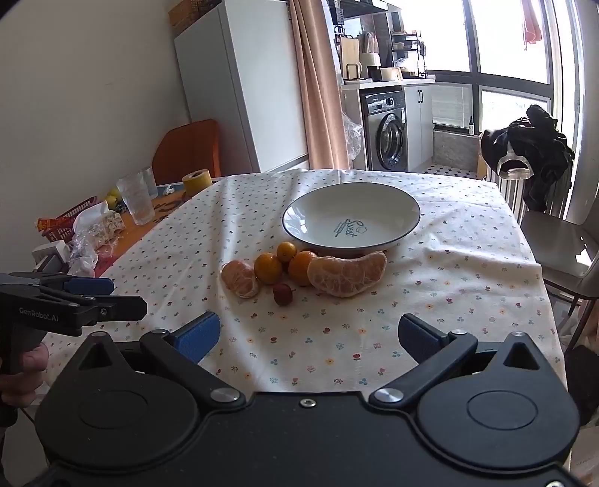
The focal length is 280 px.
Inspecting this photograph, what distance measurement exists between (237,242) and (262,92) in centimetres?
92.2

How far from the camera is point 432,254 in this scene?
345mm

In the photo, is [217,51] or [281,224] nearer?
[281,224]

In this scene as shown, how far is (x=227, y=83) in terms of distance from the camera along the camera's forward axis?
1.036 m

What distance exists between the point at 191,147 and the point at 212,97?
27.2 cm

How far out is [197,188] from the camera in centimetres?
69.4

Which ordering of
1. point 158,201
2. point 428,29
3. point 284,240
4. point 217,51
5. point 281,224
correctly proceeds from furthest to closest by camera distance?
point 428,29 → point 217,51 → point 158,201 → point 281,224 → point 284,240

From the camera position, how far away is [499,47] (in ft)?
5.120

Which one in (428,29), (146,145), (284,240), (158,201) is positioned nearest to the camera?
(284,240)

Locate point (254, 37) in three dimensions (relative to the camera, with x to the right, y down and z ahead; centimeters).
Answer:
(-22.9, -91.2, 94.7)

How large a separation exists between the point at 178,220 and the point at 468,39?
285.3cm

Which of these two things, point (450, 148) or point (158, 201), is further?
point (450, 148)

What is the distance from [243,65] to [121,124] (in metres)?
0.702

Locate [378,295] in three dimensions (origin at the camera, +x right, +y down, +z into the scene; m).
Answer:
(0.080, 0.055, 0.307)

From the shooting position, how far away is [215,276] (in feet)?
1.268

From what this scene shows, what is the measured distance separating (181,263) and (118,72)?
1302mm

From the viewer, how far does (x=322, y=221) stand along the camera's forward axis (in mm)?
452

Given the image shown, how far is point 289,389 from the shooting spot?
0.751ft

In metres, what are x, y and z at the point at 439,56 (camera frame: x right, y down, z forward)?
(1.323, -1.917, 2.083)

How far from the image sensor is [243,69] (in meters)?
0.976

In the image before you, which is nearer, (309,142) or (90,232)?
(90,232)

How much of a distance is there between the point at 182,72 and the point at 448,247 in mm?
1553

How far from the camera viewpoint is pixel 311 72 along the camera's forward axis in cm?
118.3
